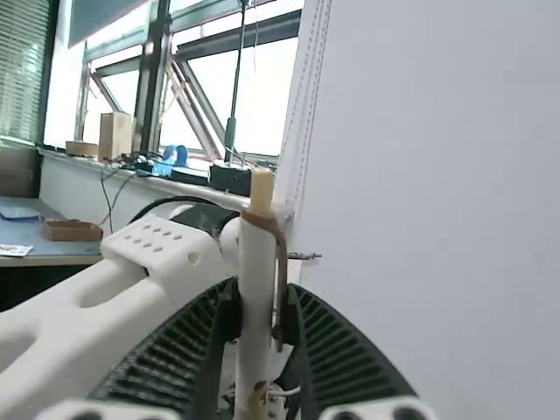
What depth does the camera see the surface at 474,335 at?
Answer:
45 cm.
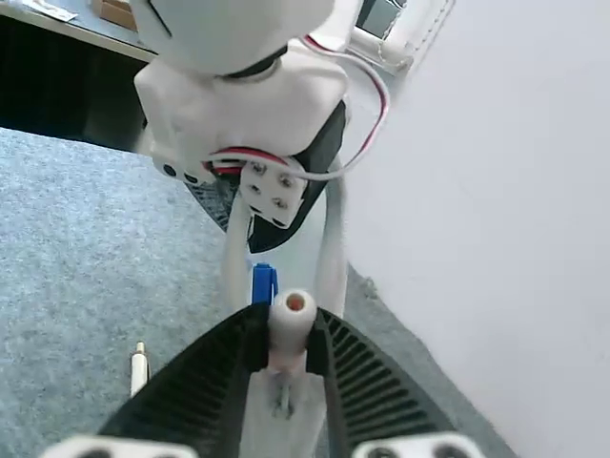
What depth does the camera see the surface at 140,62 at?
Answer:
106 cm.
